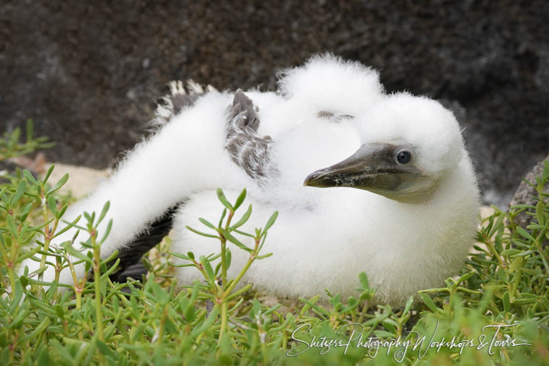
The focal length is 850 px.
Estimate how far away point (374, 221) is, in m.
1.04
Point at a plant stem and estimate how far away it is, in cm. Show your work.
Location: (97, 287)
Edges: (93, 230), (102, 341)
Apparent size = sqrt((102 - 93)**2 + (341 - 230)**2) = 111 px
Real size ~ 11.0 cm
Depth = focal length * real size / apparent size = 850 * 11.0 / 111 = 84.2 cm
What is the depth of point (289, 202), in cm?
108.1
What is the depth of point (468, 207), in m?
1.07
